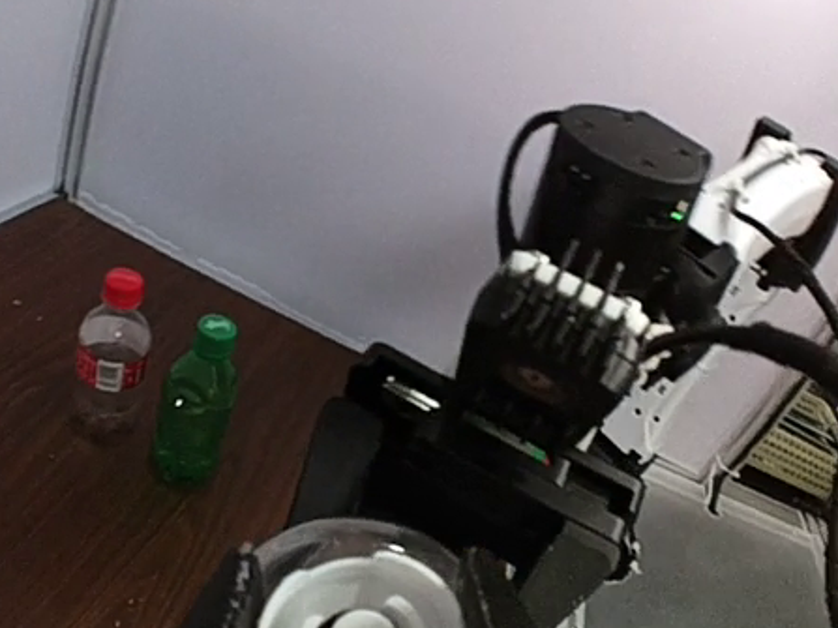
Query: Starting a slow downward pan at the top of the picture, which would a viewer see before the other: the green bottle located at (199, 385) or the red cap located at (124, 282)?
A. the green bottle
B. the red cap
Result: B
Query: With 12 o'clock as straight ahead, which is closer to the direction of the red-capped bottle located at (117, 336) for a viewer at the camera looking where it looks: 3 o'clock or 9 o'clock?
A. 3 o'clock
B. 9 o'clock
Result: B
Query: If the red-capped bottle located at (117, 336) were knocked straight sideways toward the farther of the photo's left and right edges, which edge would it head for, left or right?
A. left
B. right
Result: B
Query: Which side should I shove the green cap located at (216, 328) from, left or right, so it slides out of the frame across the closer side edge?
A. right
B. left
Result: A
